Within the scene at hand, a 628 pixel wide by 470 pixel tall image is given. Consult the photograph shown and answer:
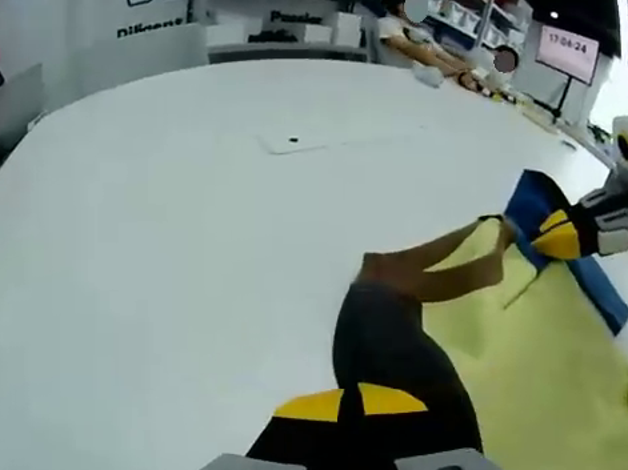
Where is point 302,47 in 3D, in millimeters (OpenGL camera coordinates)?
(-108, 1353, -1708)

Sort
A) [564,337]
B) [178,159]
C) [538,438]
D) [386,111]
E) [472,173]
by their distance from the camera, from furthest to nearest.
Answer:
1. [386,111]
2. [472,173]
3. [178,159]
4. [564,337]
5. [538,438]

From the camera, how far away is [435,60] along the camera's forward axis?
3.525 ft

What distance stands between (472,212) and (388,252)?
120mm

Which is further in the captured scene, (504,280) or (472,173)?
(472,173)

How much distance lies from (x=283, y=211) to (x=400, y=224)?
89 millimetres

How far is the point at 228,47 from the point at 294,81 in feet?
4.57

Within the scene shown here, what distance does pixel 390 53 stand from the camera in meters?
1.28

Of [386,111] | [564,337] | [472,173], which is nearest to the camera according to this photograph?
[564,337]

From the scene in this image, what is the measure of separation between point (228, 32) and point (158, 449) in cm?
200.1

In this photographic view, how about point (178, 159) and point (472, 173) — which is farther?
point (472, 173)

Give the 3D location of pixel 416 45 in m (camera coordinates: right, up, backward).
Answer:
(0.489, 0.968, -1.123)

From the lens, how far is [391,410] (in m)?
0.07

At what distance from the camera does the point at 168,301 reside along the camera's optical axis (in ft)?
0.46

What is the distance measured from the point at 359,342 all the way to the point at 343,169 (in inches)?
7.01

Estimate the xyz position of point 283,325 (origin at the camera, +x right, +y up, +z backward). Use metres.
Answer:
(-0.016, -0.046, -0.140)

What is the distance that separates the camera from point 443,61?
1.06 metres

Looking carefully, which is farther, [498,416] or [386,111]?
[386,111]

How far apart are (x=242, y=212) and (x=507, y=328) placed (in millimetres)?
200

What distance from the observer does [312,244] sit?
184 millimetres

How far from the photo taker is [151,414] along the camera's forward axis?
0.10 metres

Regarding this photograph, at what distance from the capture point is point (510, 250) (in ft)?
0.60

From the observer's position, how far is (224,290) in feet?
0.50
